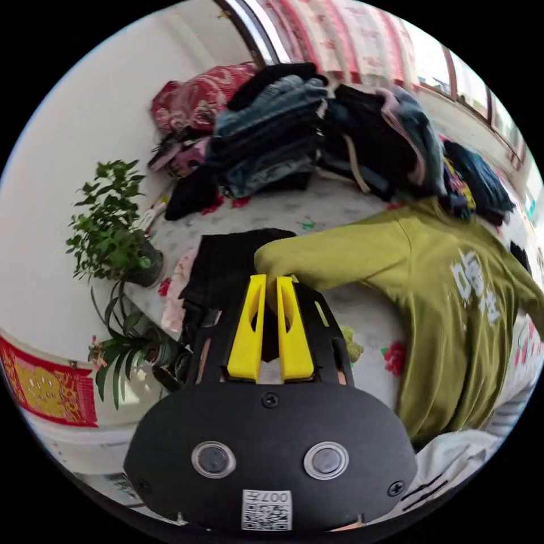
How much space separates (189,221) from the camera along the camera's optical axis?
2.189 feet

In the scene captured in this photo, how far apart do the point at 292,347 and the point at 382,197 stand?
1.901 feet

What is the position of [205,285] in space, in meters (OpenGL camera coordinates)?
(-0.174, -0.023, -0.386)

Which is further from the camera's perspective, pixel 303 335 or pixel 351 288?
pixel 351 288

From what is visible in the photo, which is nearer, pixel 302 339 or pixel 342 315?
pixel 302 339

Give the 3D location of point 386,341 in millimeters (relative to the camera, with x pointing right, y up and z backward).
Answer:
(267, -154, -303)

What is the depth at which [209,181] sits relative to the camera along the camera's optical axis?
64.3 cm

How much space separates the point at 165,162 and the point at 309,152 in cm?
83.4

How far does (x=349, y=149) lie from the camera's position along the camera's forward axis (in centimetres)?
33.6

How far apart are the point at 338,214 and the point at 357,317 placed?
313 millimetres

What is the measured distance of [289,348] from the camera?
7.1cm

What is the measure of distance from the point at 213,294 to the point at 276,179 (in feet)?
1.349

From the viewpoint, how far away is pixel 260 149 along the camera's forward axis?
1.242 ft

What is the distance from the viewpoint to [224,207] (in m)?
0.620

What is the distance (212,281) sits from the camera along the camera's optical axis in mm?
388

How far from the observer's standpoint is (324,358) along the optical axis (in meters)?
0.065

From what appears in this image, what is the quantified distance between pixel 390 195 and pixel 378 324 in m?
0.416

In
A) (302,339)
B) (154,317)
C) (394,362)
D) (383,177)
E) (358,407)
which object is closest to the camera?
(358,407)

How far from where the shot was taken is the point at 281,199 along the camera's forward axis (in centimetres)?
54.1

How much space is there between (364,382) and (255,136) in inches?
26.35

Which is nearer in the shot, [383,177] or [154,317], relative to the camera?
[383,177]

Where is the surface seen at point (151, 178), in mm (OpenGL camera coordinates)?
(-800, 647, -741)

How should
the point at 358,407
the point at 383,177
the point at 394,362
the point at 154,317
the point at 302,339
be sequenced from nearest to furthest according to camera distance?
the point at 358,407 < the point at 302,339 < the point at 394,362 < the point at 383,177 < the point at 154,317
